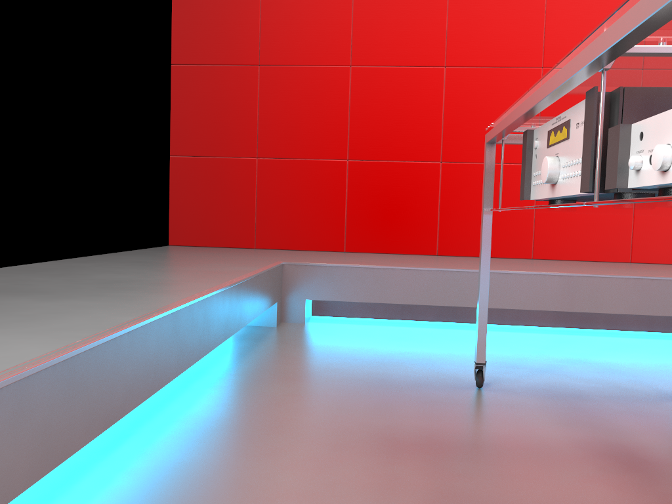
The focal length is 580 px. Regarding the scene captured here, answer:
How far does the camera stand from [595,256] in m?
3.06

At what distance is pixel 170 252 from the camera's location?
108 inches

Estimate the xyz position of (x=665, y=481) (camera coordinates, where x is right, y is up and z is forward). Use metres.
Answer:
(0.59, -0.41, 1.03)

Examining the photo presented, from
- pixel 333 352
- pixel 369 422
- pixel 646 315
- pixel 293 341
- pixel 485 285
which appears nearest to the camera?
pixel 369 422

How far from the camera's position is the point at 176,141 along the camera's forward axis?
3.23 m

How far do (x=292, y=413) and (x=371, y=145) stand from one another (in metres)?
2.06

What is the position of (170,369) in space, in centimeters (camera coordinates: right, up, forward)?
(-34, -24, 120)

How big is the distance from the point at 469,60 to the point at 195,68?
1.48 m

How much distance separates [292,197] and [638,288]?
1.74 meters

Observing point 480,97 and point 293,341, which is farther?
point 480,97

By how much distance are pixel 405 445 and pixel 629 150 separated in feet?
2.36

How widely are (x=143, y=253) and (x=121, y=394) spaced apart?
1.76 m

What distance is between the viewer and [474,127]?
3.08 metres

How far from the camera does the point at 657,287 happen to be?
7.45 feet

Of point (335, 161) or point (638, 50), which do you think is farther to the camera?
point (335, 161)

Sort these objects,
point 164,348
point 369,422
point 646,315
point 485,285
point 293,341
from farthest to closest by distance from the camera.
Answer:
point 646,315 → point 293,341 → point 485,285 → point 369,422 → point 164,348

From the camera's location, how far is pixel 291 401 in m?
1.40

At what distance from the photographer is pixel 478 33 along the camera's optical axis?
304 cm

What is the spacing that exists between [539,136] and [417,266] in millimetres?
1274

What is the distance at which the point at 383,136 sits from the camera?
3.12 metres

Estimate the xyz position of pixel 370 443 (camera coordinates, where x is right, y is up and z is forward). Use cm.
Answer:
(7, -38, 116)

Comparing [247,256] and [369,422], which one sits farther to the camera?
[247,256]

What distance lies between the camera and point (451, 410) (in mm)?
1378
